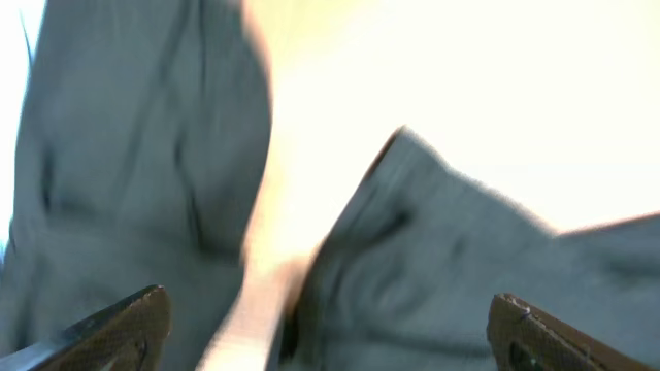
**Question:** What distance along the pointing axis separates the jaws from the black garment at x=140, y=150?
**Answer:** 159 mm

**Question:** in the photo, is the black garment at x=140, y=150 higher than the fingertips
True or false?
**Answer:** true

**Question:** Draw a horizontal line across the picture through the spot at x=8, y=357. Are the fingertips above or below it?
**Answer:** above

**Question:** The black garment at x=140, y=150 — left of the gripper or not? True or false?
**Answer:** true

